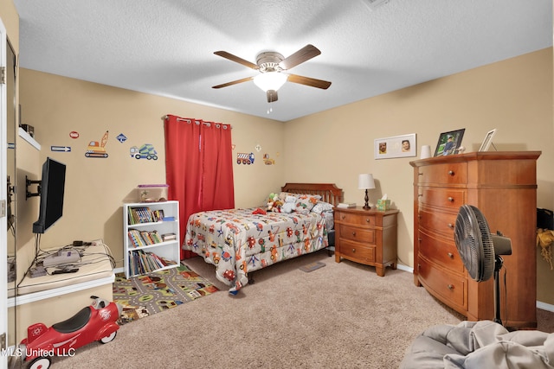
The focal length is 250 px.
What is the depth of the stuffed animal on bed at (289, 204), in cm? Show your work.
Endpoints: (288, 195), (288, 213)
Actual size ~ 29.1 cm
Size in the image = 213 - 195 = 18 px
Distance from the camera = focal length * actual size / size in the image = 250 * 29.1 / 18 = 404.2 cm
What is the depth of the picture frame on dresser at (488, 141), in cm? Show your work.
Endpoints: (494, 128), (482, 152)
Actual size ~ 25.0 cm
Size in the image = sqrt((494 - 482)**2 + (152 - 128)**2) = 27 px
Distance from the camera = focal length * actual size / size in the image = 250 * 25.0 / 27 = 231.5 cm
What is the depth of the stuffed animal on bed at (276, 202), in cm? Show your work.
Endpoints: (275, 193), (275, 212)
Actual size ~ 32.2 cm
Size in the image = 212 - 193 = 19 px
Distance from the camera = focal length * actual size / size in the image = 250 * 32.2 / 19 = 423.7 cm
